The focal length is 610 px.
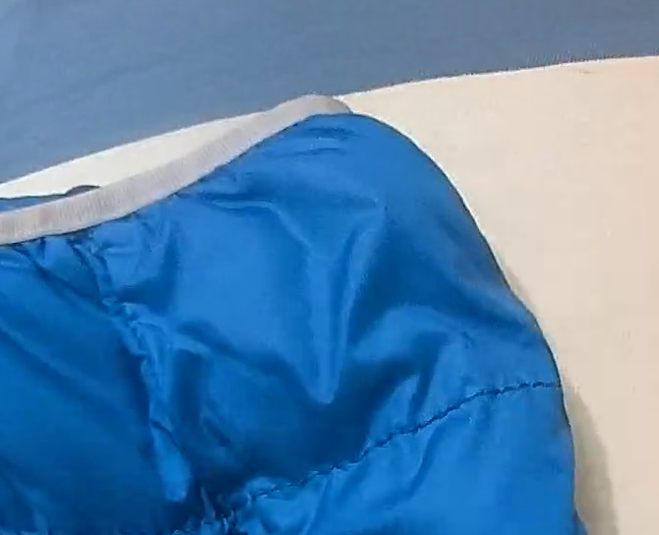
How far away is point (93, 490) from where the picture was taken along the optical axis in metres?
0.11

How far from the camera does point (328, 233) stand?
0.12 metres

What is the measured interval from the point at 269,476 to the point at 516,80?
15.7cm

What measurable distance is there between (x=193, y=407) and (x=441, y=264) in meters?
0.06

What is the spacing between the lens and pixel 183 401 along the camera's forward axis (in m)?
0.11

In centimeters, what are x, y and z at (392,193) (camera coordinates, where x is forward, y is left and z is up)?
(12.2, -1.3, 1.5)

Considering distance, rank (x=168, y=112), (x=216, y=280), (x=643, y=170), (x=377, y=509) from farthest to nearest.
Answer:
(x=168, y=112)
(x=643, y=170)
(x=216, y=280)
(x=377, y=509)

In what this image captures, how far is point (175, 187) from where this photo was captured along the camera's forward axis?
0.450 feet

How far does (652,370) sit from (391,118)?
10.5 centimetres

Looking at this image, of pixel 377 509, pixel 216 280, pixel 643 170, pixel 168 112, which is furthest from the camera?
pixel 168 112

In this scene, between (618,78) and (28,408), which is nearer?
(28,408)

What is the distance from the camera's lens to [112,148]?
197 mm

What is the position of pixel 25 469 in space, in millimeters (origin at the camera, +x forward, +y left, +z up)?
(106, 61, -40)

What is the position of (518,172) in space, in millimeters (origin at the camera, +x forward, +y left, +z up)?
(171, -56, 29)

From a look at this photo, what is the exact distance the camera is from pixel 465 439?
0.10 meters

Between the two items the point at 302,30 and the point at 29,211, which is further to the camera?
the point at 302,30

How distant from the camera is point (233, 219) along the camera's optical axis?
0.415ft

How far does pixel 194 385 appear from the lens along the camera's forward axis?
4.41 inches

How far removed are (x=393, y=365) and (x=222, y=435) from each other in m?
0.04

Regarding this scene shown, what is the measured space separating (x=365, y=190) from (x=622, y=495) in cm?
8.5

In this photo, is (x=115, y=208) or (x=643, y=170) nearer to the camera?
(x=115, y=208)

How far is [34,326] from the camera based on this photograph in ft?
0.40

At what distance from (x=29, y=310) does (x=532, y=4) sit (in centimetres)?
22.1
